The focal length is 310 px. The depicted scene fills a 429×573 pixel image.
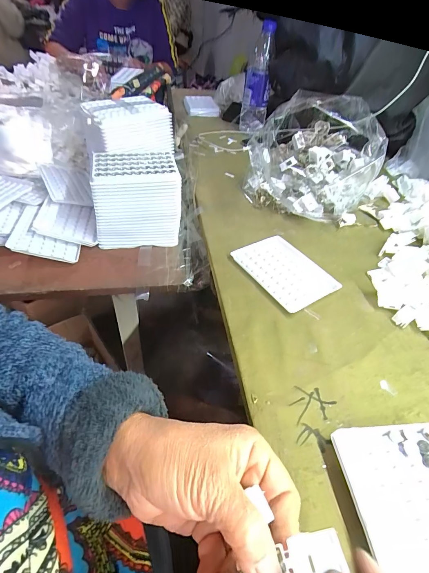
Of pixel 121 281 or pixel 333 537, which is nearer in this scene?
pixel 333 537

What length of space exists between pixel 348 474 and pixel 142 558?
0.641 ft

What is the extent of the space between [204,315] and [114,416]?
3.191 feet

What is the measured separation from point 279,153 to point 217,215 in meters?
0.177

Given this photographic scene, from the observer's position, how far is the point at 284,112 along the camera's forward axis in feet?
1.693

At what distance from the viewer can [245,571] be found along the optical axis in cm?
15.2

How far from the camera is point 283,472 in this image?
19.6 cm

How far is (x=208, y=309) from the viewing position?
1161 mm

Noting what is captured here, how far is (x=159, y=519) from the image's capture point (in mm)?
194

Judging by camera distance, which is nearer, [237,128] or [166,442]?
[166,442]

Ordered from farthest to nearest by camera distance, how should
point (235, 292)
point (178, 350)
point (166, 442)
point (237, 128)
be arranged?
point (178, 350) > point (237, 128) > point (235, 292) > point (166, 442)

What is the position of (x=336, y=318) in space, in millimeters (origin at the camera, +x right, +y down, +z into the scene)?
(149, 39, 374)

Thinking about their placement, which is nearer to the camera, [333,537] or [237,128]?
[333,537]

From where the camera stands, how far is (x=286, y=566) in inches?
6.39

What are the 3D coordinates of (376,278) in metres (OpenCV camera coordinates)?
(0.219, -0.011, 0.415)

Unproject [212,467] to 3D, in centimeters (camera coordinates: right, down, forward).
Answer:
(-0.1, 10.3, 17.6)

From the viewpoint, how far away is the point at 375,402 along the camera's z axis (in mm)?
305

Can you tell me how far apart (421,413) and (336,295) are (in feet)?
0.515

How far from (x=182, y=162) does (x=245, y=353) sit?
48.5 centimetres

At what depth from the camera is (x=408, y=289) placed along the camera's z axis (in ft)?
1.315

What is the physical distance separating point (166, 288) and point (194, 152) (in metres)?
0.410

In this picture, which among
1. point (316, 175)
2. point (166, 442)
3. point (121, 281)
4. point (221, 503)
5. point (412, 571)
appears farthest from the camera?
point (316, 175)

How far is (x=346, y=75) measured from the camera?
2.061ft
